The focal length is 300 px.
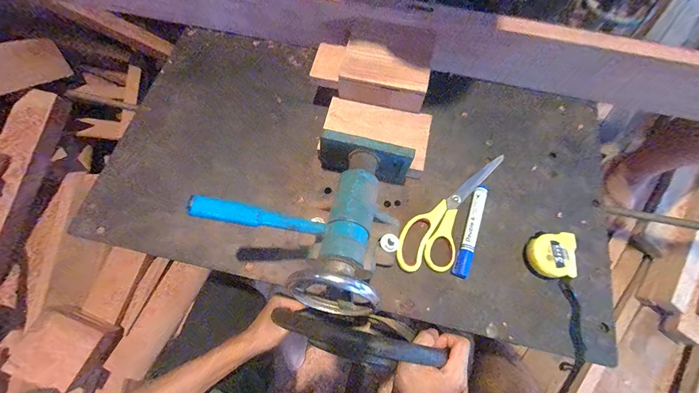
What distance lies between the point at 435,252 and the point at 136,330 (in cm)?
85.3

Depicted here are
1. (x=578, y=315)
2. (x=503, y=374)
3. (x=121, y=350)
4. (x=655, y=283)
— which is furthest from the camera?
(x=655, y=283)

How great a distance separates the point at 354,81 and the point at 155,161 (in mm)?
329

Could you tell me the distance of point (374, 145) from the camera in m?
0.388

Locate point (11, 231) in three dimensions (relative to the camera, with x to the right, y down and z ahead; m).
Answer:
(-0.874, 0.089, 0.782)

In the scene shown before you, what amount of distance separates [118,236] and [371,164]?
363mm

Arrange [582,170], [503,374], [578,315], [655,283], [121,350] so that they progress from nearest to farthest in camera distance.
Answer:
1. [578,315]
2. [582,170]
3. [503,374]
4. [121,350]
5. [655,283]

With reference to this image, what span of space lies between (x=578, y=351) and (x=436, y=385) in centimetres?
18.1

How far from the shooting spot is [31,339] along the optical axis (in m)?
0.727

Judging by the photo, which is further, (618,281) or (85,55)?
(618,281)

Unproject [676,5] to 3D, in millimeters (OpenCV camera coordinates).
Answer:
(1206, -704, 1116)

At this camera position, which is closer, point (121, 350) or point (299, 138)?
point (299, 138)

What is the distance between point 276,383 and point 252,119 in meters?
0.767

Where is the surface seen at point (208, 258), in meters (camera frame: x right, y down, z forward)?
(-0.190, 0.084, 0.407)

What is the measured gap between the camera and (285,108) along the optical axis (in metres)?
0.505

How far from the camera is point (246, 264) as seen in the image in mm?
412

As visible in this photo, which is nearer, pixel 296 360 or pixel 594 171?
pixel 594 171

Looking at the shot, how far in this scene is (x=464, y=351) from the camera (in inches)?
15.32

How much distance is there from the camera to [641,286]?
3.079ft

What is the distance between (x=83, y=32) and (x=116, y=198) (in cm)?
64.2

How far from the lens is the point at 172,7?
548mm

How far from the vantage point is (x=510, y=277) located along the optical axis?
411 millimetres

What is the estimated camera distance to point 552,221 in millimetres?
434
